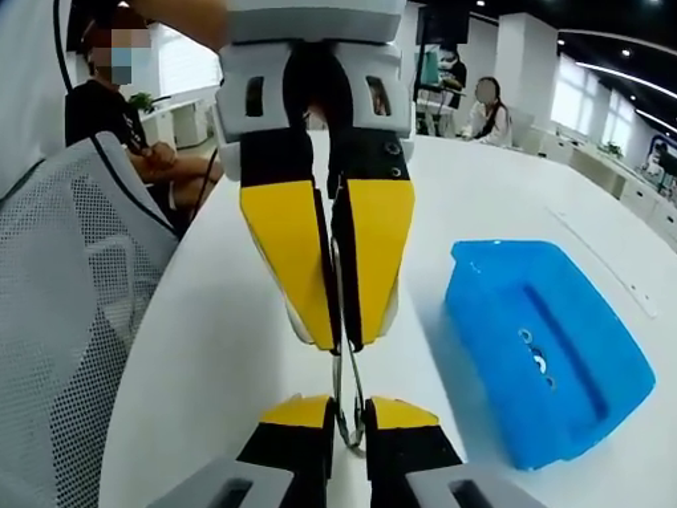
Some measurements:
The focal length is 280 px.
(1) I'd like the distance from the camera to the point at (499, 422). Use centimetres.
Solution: 12.9 cm
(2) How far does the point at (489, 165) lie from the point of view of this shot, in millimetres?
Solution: 589 mm
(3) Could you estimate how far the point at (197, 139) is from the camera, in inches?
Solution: 135.3 in
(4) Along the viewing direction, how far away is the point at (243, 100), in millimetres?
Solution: 86 mm
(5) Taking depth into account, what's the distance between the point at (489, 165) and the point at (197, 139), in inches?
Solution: 157.0 in
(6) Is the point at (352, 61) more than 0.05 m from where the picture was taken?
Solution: Yes
